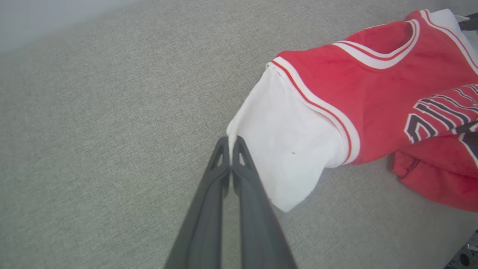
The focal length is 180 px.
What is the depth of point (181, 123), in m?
0.187
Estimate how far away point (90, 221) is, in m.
0.152
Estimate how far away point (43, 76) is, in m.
0.207
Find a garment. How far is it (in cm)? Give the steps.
Pixel: (366, 79)
Edges: (328, 44), (381, 157)
Span in pixels = √((381 - 328)² + (157 - 44)²) = 125 px
Real span ≈ 12.9 cm
Distance = focal length × real span / span in pixels = 180 × 12.9 / 125 = 18.6 cm
